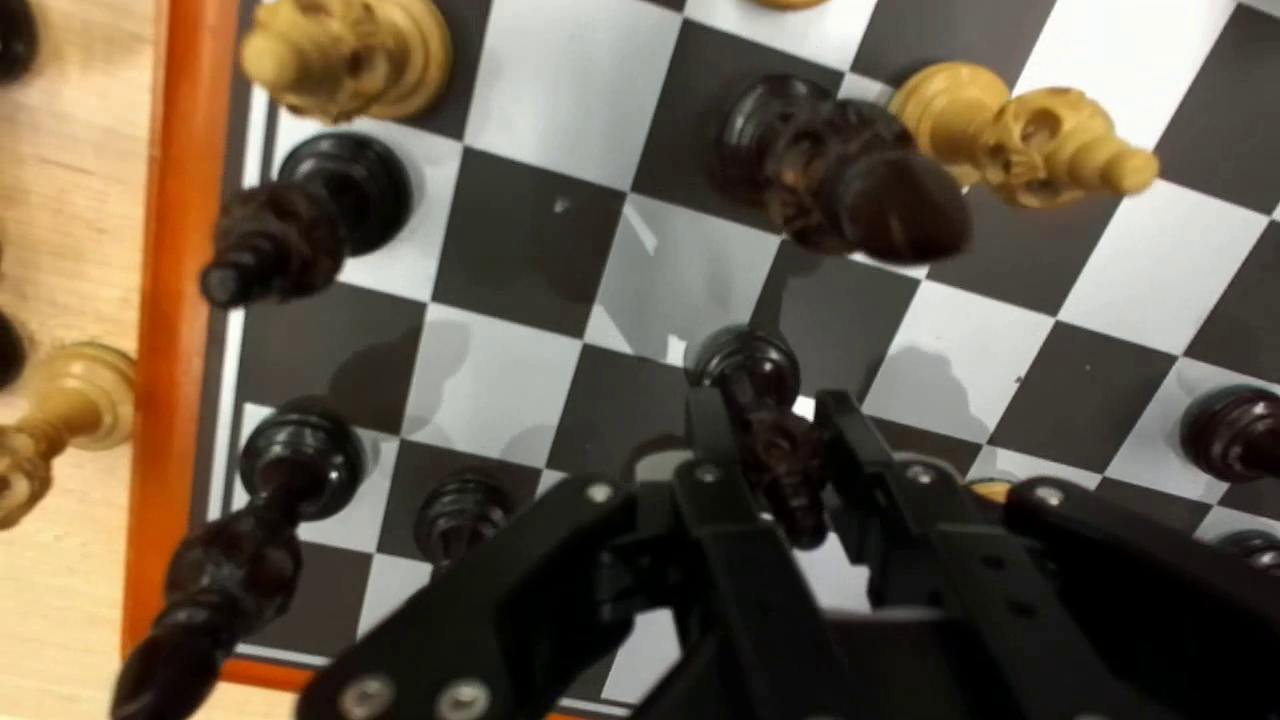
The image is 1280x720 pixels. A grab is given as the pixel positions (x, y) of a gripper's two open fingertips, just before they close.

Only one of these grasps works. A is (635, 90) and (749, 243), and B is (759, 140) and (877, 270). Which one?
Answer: B

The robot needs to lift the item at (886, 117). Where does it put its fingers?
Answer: [[723, 85], [952, 272]]

